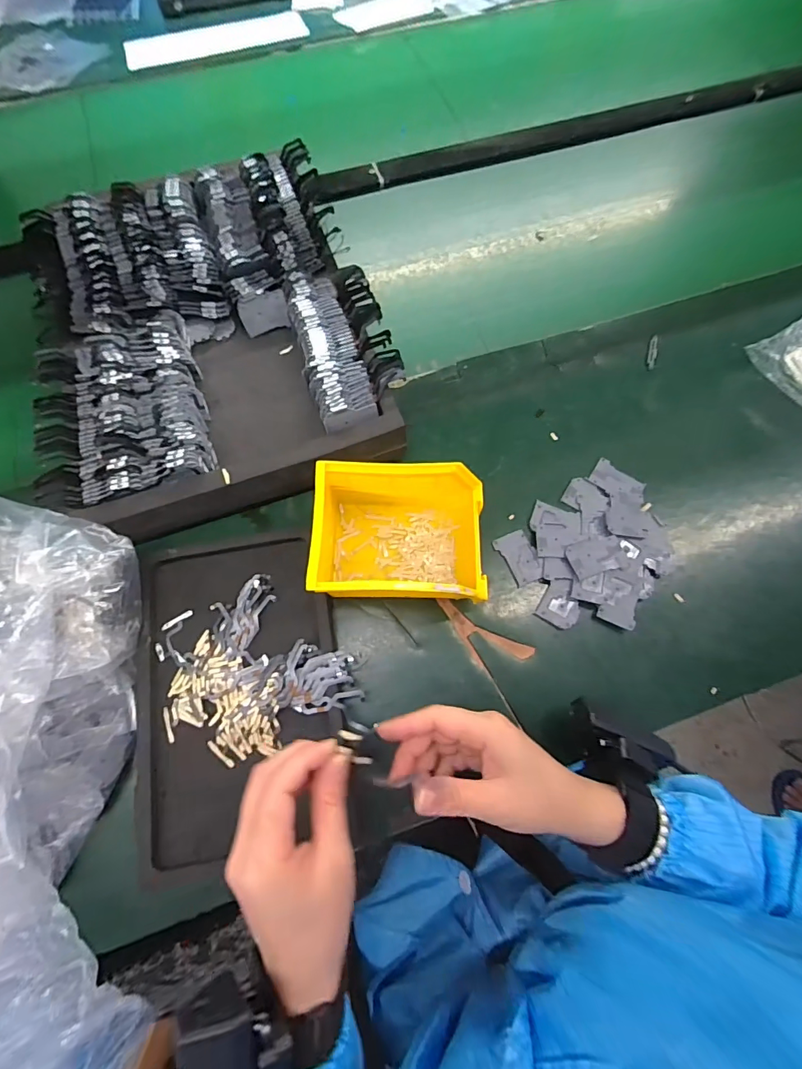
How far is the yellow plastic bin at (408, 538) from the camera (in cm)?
36.8
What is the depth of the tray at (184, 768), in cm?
35.4
